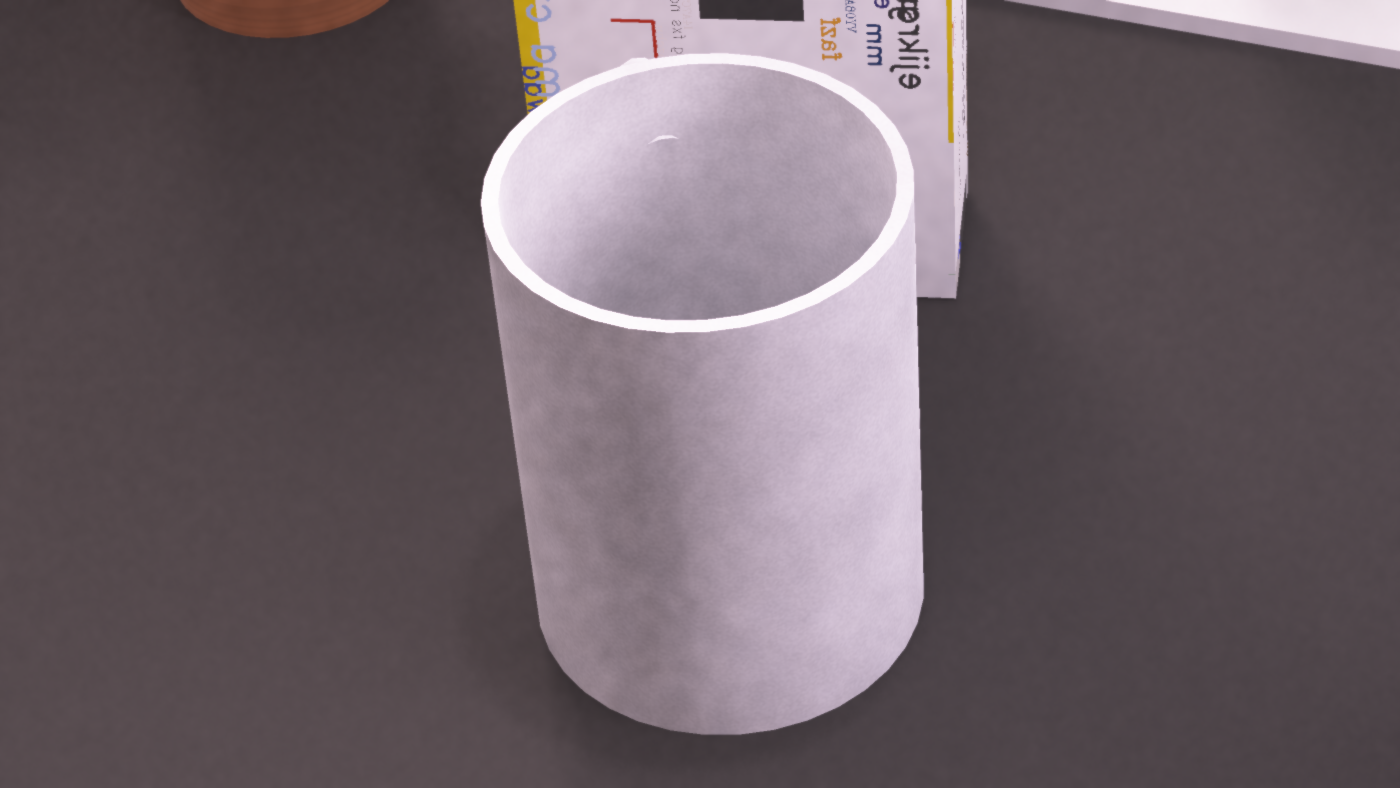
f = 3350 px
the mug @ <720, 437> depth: 59 cm
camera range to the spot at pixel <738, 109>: 64 cm
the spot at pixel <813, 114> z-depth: 63 cm
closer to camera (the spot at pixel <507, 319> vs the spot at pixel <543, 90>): The spot at pixel <507, 319>
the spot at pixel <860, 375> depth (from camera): 60 cm
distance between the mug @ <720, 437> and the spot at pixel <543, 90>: 14 cm
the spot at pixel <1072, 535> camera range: 68 cm
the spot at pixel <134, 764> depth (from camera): 65 cm
